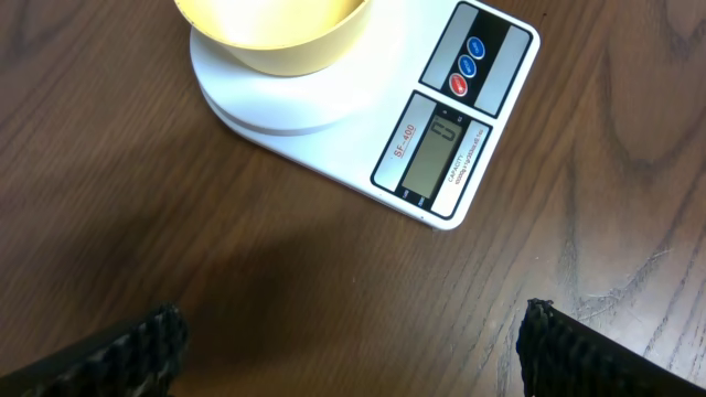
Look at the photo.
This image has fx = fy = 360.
The photo places point x=410, y=286 at a depth of 9 in.
Looking at point x=61, y=142 and point x=556, y=218, the one further back is point x=61, y=142.
Taking depth into account, point x=596, y=294 and point x=665, y=268 are 2 in apart.
The actual distance between point x=61, y=142 and point x=410, y=286 is close to 11 in.
In the real scene, point x=453, y=186 and point x=556, y=218 are separated by 3 in, point to point.
